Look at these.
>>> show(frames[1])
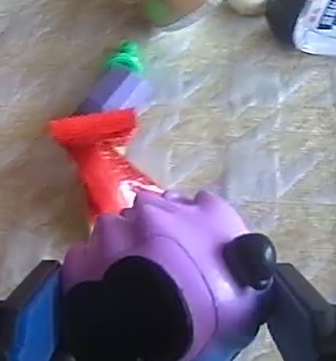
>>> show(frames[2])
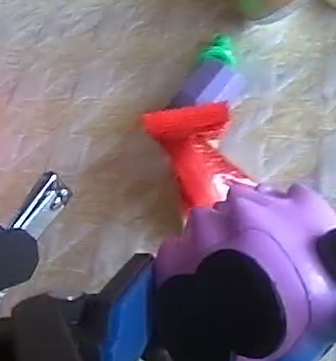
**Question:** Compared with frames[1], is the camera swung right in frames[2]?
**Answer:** no

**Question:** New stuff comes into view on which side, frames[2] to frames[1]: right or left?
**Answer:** right

